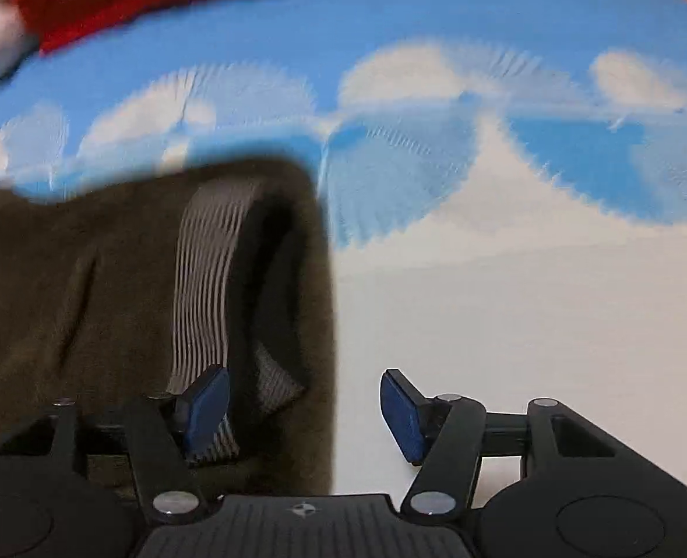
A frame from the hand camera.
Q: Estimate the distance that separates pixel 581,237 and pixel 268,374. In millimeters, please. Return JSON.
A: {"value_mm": 246}
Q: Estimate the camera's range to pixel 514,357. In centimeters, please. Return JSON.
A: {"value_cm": 24.9}
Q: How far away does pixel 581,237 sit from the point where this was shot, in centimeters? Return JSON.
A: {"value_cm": 29.4}
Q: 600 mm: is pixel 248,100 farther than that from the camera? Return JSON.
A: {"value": false}
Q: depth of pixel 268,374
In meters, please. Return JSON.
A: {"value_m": 0.204}
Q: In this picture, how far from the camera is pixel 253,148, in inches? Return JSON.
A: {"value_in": 14.9}
